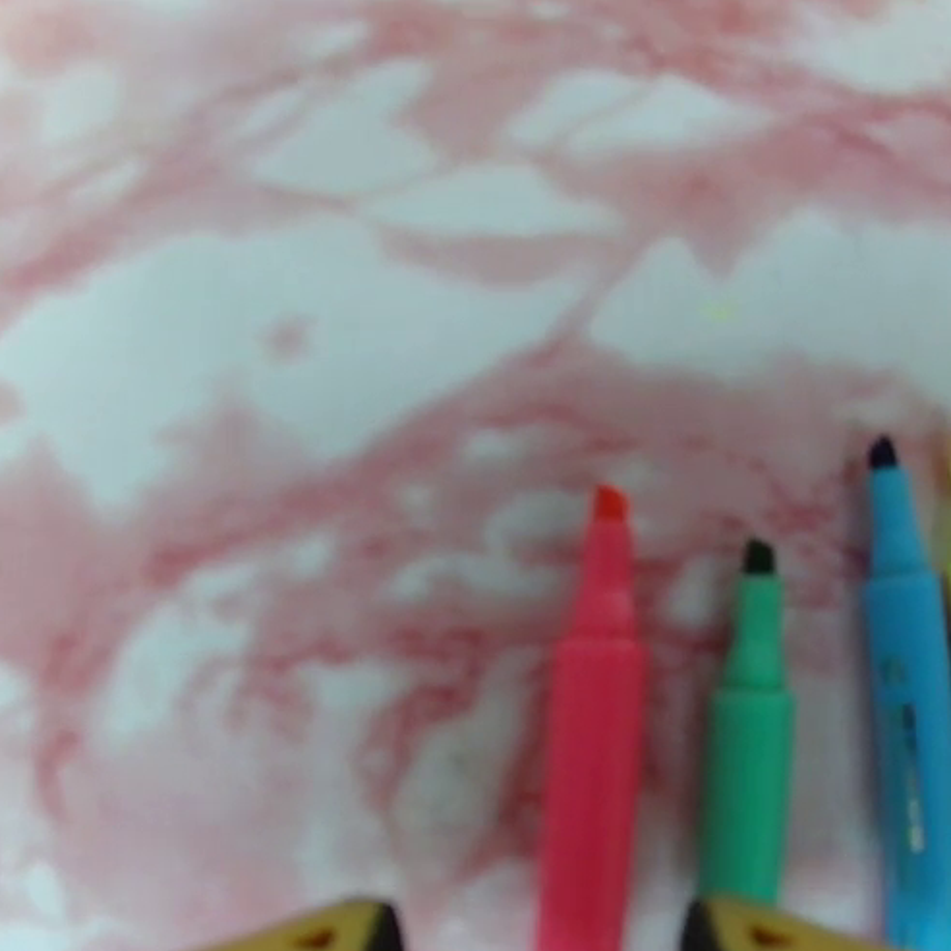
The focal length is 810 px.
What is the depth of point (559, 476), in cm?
14.4
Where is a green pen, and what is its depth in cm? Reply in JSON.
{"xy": [749, 747], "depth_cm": 12.7}
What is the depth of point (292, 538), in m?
0.140
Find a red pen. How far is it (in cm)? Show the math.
Position in the image: (594, 743)
Edges: (544, 812), (635, 818)
Apparent size = √((635 - 544)² + (818 - 812)²) = 91 px
True size ≈ 1.5 cm
Depth = focal length · true size / apparent size = 810 · 1.5 / 91 = 13.4 cm
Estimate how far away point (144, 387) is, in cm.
14.3
